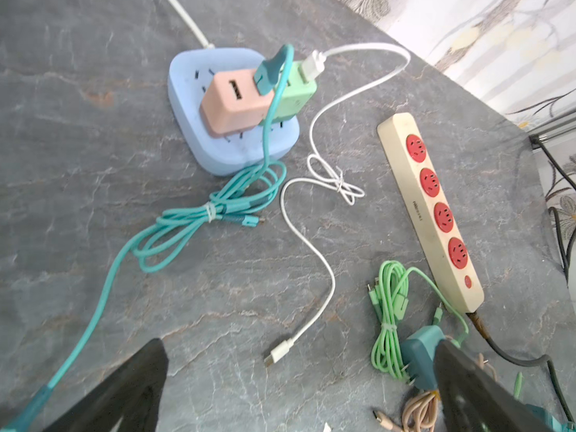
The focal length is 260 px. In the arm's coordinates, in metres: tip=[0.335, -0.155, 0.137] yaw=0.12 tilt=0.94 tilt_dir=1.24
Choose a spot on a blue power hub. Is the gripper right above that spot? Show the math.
Blue power hub: pixel (233, 149)
Going straight down, the gripper lands at: (216, 329)
Offset right in the image ≈ -0.008 m, ignoring height (the point only appears right of the landing spot because of the viewpoint)
Offset up in the image ≈ 0.124 m
Image right, in the arm's axes = (cos(yaw), sin(yaw)) = (cos(0.12), sin(0.12)) = (0.993, 0.120)
Image up, in the arm's axes = (-sin(yaw), cos(yaw)) = (-0.120, 0.993)
Move = offset right × image right + offset up × image up = -0.008 × (0.993, 0.120) + 0.124 × (-0.120, 0.993) = (-0.023, 0.122) m
Goal = tip + move = (0.335, -0.155) + (-0.023, 0.122) = (0.312, -0.033) m
Length of the move = √((-0.023)² + 0.122²) = 0.124 m
Lined up (within 0.02 m)? 0.124 ≥ 0.02, so no
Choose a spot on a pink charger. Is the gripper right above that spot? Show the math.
Pink charger: pixel (233, 101)
Going straight down, the gripper lands at: (216, 329)
Offset right in the image ≈ -0.022 m, ignoring height (the point only appears right of the landing spot because of the viewpoint)
Offset up in the image ≈ 0.130 m
Image right, in the arm's axes = (cos(yaw), sin(yaw)) = (cos(0.12), sin(0.12)) = (0.993, 0.120)
Image up, in the arm's axes = (-sin(yaw), cos(yaw)) = (-0.120, 0.993)
Move = offset right × image right + offset up × image up = -0.022 × (0.993, 0.120) + 0.130 × (-0.120, 0.993) = (-0.037, 0.126) m
Goal = tip + move = (0.335, -0.155) + (-0.037, 0.126) = (0.298, -0.029) m
Length of the move = √((-0.037)² + 0.126²) = 0.131 m
Lined up (within 0.02 m)? 0.131 ≥ 0.02, so no
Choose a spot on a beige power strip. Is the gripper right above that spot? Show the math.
Beige power strip: pixel (431, 207)
Going straight down, the gripper lands at: (216, 329)
Offset right in the image ≈ 0.238 m
Offset up in the image ≈ 0.123 m
Image right, in the arm's axes = (cos(yaw), sin(yaw)) = (cos(0.12), sin(0.12)) = (0.993, 0.120)
Image up, in the arm's axes = (-sin(yaw), cos(yaw)) = (-0.120, 0.993)
Move = offset right × image right + offset up × image up = 0.238 × (0.993, 0.120) + 0.123 × (-0.120, 0.993) = (0.222, 0.151) m
Goal = tip + move = (0.335, -0.155) + (0.222, 0.151) = (0.557, -0.004) m
Length of the move = √(0.222² + 0.151²) = 0.268 m
Lined up (within 0.02 m)? 0.268 ≥ 0.02, so no
